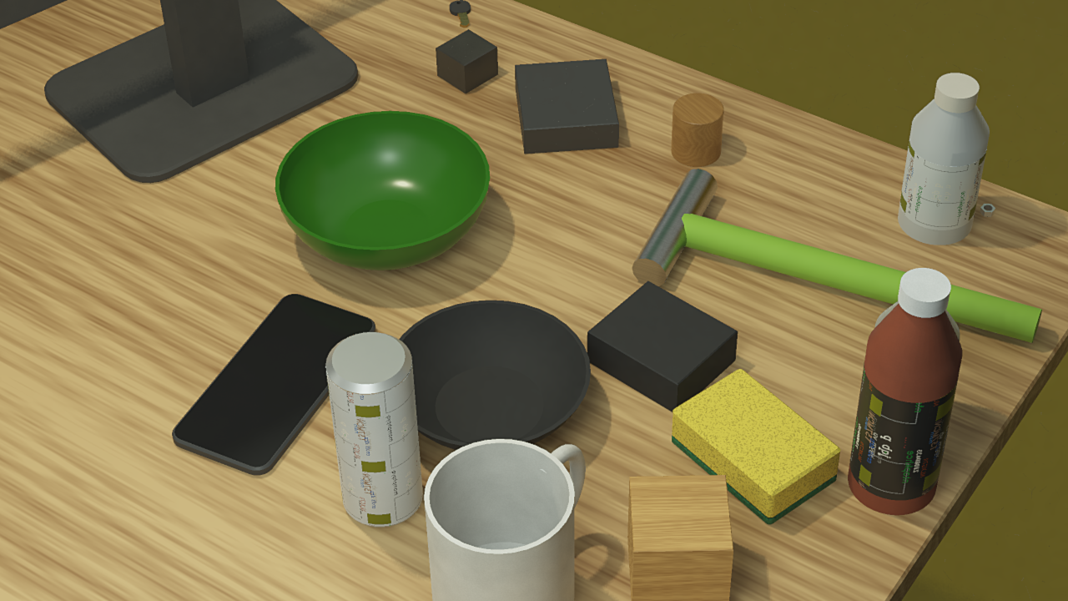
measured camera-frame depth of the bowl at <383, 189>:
5.0 feet
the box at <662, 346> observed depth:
4.4 feet
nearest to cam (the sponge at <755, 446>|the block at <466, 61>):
the sponge
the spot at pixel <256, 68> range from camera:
5.3 feet
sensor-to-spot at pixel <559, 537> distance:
3.8 feet
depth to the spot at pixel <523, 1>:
10.8 feet
